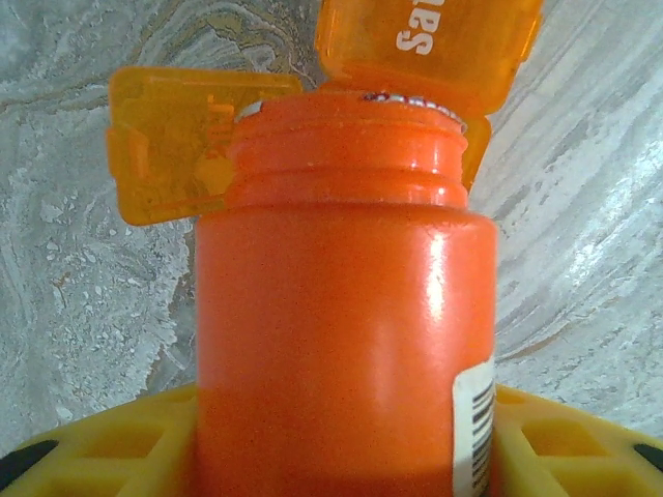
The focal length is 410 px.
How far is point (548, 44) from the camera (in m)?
0.092
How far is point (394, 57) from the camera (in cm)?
8.0
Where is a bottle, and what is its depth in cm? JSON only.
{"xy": [346, 259], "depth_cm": 5.0}
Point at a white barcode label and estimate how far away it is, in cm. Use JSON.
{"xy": [474, 383], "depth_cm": 5.7}
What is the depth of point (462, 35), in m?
0.075
